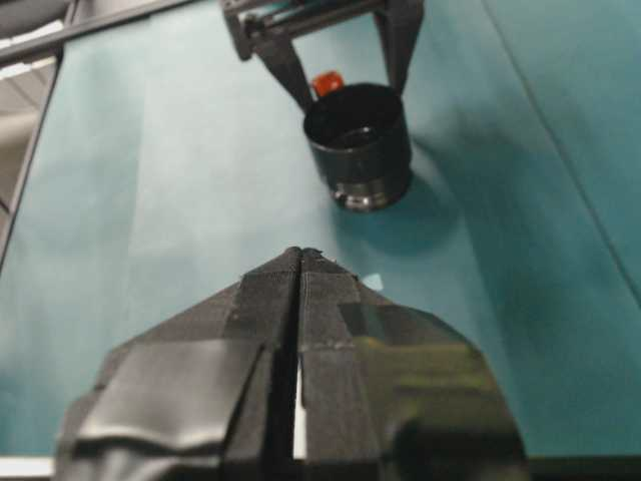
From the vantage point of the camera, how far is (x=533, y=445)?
13.21 inches

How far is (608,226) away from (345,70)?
295 mm

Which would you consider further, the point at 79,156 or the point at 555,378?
the point at 79,156

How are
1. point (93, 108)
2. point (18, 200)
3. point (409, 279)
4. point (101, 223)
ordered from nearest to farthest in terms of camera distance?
1. point (409, 279)
2. point (101, 223)
3. point (18, 200)
4. point (93, 108)

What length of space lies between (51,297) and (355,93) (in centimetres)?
28.7

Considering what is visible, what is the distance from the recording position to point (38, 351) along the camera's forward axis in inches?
18.31

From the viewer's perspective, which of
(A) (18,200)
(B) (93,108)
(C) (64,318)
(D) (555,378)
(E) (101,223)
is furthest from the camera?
(B) (93,108)

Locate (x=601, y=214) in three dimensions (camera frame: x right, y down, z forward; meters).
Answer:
(0.180, -0.037, 0.418)

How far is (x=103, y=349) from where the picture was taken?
45.1 centimetres

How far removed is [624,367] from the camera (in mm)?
349

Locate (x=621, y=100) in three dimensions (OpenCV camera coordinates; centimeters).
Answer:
(22.2, -13.1, 47.9)

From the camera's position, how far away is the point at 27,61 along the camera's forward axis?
2.562 ft

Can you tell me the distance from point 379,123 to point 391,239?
0.294 ft

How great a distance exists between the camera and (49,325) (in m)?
0.479

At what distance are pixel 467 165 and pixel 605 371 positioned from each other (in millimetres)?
192

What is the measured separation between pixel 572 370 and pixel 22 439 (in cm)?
35.7

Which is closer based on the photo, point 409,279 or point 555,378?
point 555,378

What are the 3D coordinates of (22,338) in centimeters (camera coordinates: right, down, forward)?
(-23.9, 5.2, 47.8)

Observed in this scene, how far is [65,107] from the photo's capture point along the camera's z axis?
675 millimetres

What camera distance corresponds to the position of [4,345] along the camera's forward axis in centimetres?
47.8

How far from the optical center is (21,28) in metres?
1.708

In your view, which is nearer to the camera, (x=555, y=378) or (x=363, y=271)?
(x=555, y=378)

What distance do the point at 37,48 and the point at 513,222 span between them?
2.128 feet
